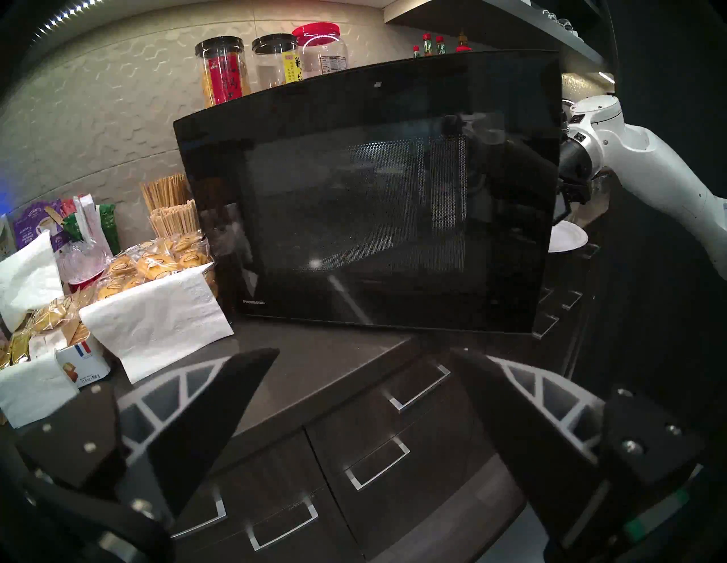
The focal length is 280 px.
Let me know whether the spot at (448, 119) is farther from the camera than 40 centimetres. No.
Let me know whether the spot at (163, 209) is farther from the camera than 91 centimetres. No.
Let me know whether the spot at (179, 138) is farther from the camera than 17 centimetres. Yes.
